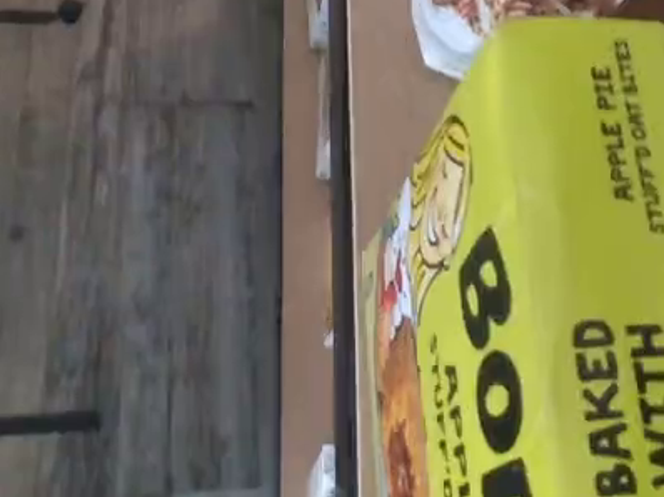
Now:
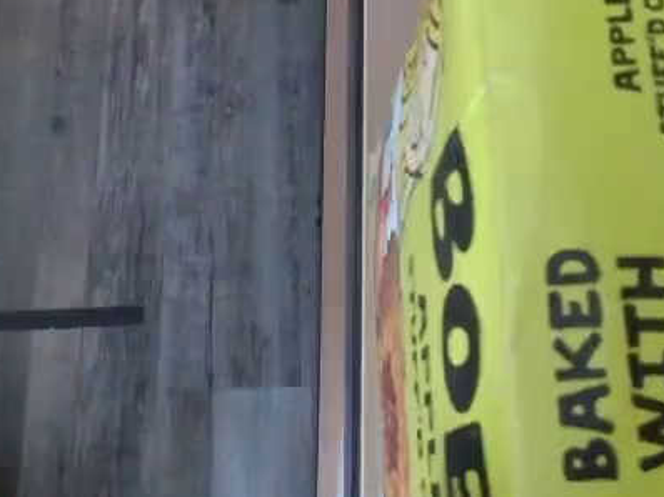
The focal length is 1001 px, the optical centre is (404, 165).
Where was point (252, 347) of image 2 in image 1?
[211, 451]
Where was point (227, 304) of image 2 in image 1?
[186, 408]
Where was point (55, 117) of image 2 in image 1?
[15, 226]
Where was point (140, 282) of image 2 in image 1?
[99, 388]
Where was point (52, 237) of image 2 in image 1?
[10, 345]
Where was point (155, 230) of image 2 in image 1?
[114, 336]
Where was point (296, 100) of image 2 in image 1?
[252, 205]
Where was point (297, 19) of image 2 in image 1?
[253, 126]
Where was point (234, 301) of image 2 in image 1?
[193, 404]
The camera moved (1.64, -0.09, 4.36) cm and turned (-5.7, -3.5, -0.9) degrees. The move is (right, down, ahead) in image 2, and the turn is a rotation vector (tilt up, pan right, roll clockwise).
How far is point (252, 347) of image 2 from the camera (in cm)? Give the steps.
Same point in image 1: (211, 451)
Lens distortion: small
Corrected for the turn = (211, 451) rotated by (5.7, 3.5, 0.9) degrees = (274, 341)
Parallax in x = 274 - 252 = 22 px
Pixels from centre = 274 - 404 = -130 px
Depth = (focal length * move right - pixels from centre * move ahead) / parallax = (1001 * 1.64 - (-130) * 4.36) / 22 = (1641.64 - (-566.8)) / 22 = 2208.44 / 22 = 100.4 cm
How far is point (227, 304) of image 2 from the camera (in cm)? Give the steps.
Same point in image 1: (186, 408)
Lens distortion: small
Corrected for the turn = (186, 408) rotated by (5.7, 3.5, 0.9) degrees = (250, 300)
Parallax in x = 250 - 227 = 23 px
Pixels from centre = 250 - 404 = -154 px
Depth = (focal length * move right - pixels from centre * move ahead) / parallax = (1001 * 1.64 - (-154) * 4.36) / 23 = (1641.64 - (-671.44)) / 23 = 2313.08 / 23 = 100.6 cm
